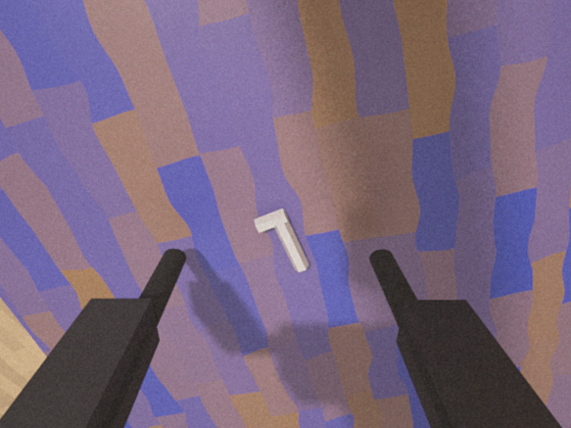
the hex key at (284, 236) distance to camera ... 15.7 centimetres.
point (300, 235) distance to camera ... 16.5 centimetres.
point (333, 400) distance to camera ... 21.9 centimetres.
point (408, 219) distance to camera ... 16.3 centimetres.
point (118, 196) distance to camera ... 15.2 centimetres.
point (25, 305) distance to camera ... 17.8 centimetres.
